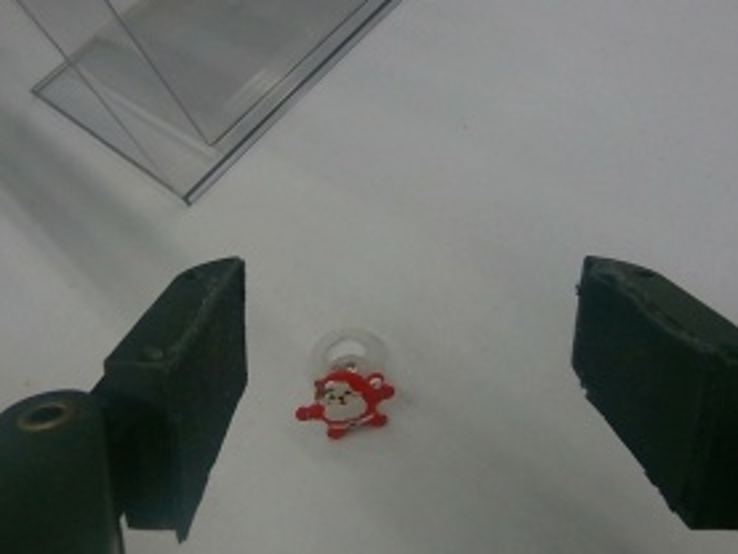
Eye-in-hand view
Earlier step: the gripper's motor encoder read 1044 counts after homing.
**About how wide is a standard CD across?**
A standard CD is about 12 centimetres across.

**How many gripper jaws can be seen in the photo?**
Two gripper jaws can be seen.

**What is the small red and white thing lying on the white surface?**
A small figure charm

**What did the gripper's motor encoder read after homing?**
1044 counts

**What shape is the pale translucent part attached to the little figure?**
It is shaped like a round ring.

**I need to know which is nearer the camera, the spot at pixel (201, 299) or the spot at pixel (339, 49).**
the spot at pixel (201, 299)

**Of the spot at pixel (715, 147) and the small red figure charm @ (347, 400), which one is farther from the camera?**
the spot at pixel (715, 147)

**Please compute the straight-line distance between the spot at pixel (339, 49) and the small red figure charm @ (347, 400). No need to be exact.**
17 cm

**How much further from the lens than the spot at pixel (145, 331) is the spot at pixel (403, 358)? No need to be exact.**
11 cm

